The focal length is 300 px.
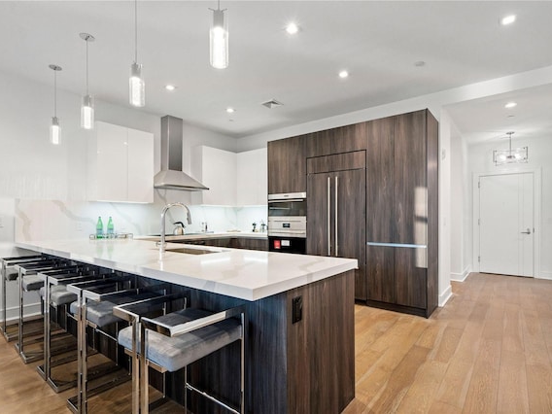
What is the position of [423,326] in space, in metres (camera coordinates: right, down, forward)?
(1.57, 1.27, 3.20)

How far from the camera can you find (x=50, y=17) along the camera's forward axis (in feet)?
8.21

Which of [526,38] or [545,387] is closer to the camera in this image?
[545,387]

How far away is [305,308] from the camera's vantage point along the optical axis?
4.94 feet

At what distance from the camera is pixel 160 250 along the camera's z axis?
246 cm

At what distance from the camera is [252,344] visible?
4.93ft

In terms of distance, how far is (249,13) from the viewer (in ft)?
7.92

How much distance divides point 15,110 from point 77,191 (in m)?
1.10

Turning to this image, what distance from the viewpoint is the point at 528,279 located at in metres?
5.54

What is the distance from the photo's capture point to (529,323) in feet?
10.7

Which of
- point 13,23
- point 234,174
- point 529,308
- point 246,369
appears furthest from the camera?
point 234,174

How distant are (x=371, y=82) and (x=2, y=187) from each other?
438 cm

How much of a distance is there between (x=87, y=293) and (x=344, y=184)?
312 centimetres

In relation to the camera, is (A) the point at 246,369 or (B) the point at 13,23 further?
(B) the point at 13,23

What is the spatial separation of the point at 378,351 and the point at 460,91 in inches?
127

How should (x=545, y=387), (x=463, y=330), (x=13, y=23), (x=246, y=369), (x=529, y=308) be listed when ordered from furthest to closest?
1. (x=529, y=308)
2. (x=463, y=330)
3. (x=13, y=23)
4. (x=545, y=387)
5. (x=246, y=369)

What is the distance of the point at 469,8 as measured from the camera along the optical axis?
2284 mm

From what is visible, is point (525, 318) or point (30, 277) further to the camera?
point (525, 318)

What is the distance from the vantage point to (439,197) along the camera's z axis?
3.96 meters

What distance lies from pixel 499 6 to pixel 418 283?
106 inches

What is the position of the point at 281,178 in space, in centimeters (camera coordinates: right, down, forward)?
(9, -45, 476)

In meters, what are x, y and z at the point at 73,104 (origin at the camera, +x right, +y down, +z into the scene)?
(-2.60, -1.32, 3.98)

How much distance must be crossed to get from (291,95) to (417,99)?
1719mm
